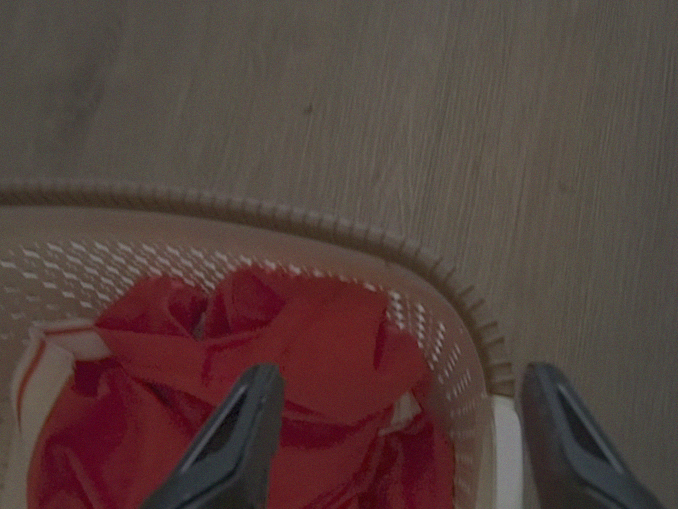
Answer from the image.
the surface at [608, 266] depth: 38 centimeters.
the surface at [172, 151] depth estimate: 47 centimeters.
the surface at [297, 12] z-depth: 49 centimeters.
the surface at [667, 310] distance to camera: 36 centimeters.
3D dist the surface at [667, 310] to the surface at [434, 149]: 19 centimeters.
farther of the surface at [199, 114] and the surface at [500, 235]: The surface at [199, 114].
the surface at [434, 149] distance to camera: 43 centimeters.
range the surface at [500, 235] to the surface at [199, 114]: 25 centimeters.
